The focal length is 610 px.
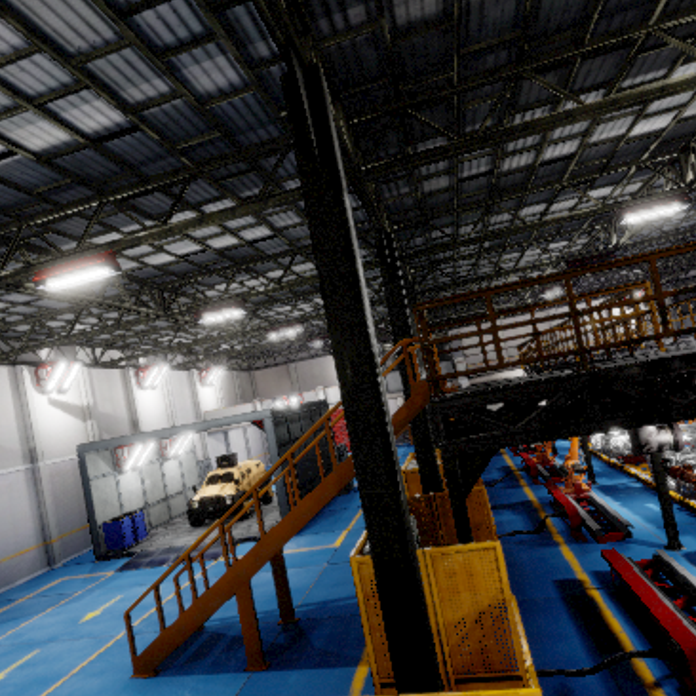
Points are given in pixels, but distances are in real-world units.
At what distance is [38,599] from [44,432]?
7.77 m

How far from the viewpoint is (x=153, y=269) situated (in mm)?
17574

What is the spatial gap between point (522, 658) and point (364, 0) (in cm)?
849

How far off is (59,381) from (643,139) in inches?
883

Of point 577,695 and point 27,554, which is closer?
point 577,695

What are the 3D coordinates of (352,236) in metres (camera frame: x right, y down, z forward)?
(0.01, -1.17, 6.64)

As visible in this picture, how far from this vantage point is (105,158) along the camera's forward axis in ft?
33.5

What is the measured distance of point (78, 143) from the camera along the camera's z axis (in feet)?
31.2

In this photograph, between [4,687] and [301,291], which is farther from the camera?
[301,291]

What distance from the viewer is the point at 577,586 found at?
12092mm

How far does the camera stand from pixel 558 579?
1267 cm

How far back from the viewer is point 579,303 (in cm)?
4656

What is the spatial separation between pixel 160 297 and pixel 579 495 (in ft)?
46.2

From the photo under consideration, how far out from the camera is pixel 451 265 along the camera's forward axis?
27176 millimetres

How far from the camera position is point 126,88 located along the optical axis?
8365 mm

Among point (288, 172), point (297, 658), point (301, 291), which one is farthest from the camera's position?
point (301, 291)

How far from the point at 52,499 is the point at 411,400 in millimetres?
18821

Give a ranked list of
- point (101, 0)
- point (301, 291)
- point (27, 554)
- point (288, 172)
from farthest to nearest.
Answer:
point (301, 291)
point (27, 554)
point (288, 172)
point (101, 0)

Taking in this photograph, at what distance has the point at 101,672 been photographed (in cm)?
1113

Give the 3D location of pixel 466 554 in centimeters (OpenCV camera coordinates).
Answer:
(152, 273, 804)

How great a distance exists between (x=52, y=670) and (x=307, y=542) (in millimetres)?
9163

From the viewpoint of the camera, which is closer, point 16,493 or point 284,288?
point 284,288

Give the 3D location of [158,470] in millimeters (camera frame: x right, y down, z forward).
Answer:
(-9025, 5850, 27630)
